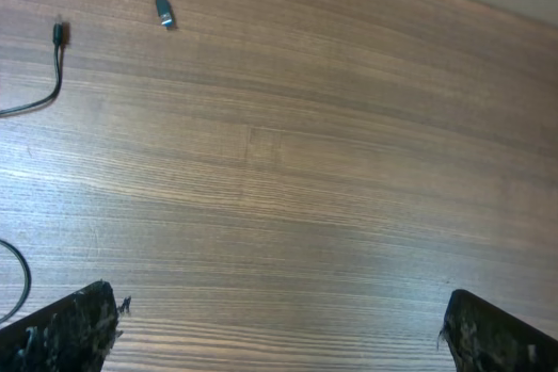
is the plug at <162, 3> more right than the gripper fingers No.
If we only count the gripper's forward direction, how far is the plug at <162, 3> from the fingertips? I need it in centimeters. 38.4 centimeters along the approach axis.
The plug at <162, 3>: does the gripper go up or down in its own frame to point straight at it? You'd move up.
